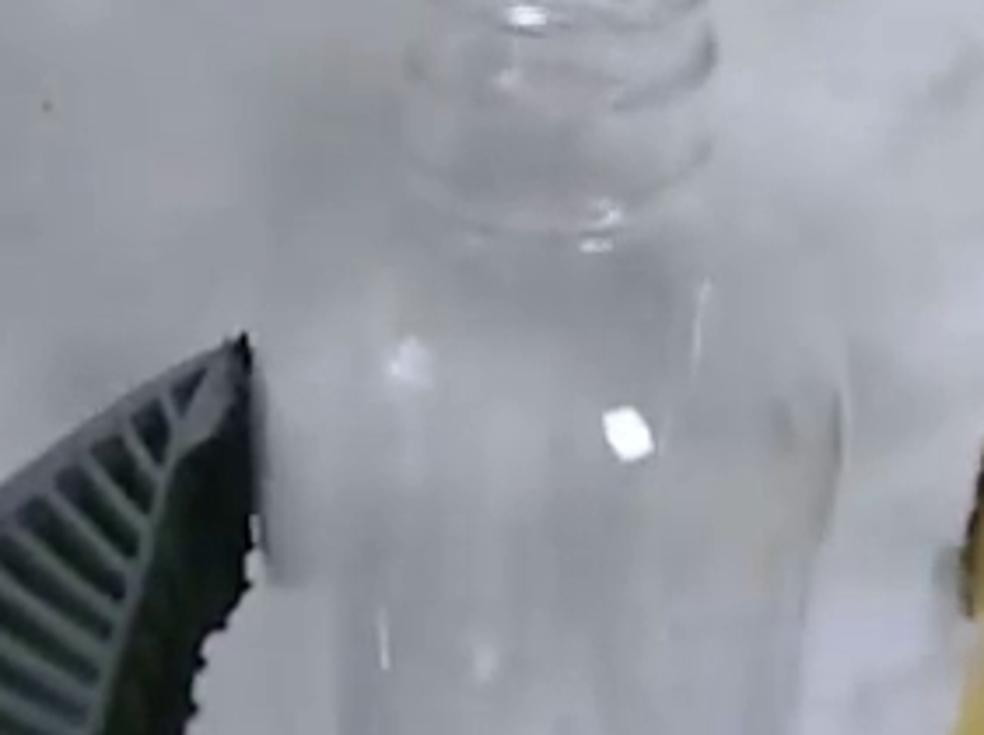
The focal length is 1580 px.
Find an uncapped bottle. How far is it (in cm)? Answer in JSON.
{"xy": [551, 190], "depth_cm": 12.7}
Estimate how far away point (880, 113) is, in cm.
12.9
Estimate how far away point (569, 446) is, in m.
0.132
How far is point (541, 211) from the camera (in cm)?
12.7
